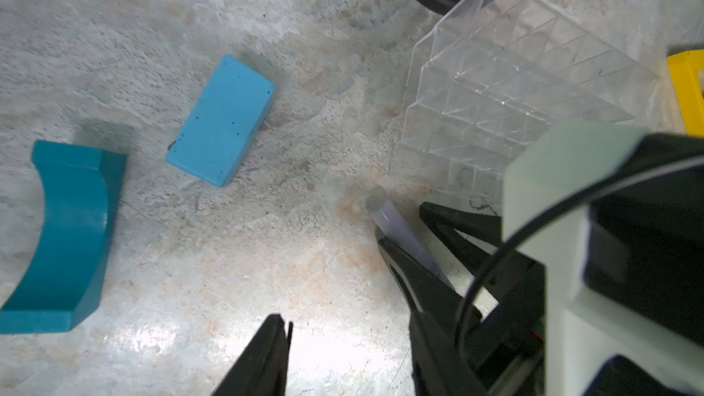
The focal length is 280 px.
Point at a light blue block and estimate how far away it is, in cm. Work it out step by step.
Location: (222, 121)
Endpoints: (193, 175), (254, 71)
Size in the image = √((254 - 193)² + (175 - 71)²) = 121 px
Real size ≈ 5.7 cm
Distance from the camera = focal length · real size / size in the image = 280 · 5.7 / 121 = 13.2 cm
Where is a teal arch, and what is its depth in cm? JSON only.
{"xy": [68, 236], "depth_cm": 13.1}
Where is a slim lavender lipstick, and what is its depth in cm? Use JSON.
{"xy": [395, 223], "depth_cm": 18.8}
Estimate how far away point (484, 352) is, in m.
0.114
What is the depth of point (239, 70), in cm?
13.8
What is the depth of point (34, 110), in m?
0.135
